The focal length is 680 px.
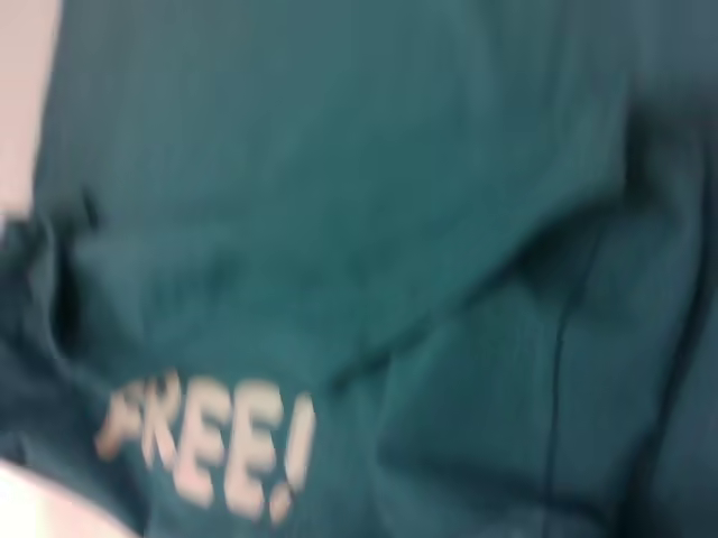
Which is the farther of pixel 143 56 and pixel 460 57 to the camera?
pixel 143 56

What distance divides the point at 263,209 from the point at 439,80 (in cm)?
11.3

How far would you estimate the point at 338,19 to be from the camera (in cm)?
32.8

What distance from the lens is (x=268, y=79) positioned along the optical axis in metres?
0.356

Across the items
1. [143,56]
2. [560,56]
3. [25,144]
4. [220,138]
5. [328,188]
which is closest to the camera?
[560,56]

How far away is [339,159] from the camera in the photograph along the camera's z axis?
1.041 feet

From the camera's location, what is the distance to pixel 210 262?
14.15 inches

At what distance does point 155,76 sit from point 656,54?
11.94 inches

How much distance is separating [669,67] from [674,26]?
14mm

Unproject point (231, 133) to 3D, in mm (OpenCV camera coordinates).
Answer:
(-73, -75, 371)

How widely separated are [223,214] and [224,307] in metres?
0.050

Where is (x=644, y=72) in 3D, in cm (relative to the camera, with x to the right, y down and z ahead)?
(9.5, -6.8, 23.3)

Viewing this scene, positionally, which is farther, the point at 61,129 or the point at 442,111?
the point at 61,129

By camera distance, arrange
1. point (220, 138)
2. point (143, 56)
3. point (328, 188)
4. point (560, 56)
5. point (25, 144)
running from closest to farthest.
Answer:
point (560, 56), point (328, 188), point (220, 138), point (143, 56), point (25, 144)

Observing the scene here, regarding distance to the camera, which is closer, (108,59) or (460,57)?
(460,57)

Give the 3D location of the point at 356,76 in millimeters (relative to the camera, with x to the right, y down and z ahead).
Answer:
(-4, -91, 316)

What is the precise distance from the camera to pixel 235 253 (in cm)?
35.2

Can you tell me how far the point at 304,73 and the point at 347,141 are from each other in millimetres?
50

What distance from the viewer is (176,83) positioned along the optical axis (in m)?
0.409

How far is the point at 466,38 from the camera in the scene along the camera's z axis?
279 millimetres

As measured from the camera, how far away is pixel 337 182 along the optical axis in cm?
31.7

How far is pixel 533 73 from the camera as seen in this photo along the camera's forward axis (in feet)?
0.847

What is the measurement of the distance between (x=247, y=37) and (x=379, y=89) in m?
0.105
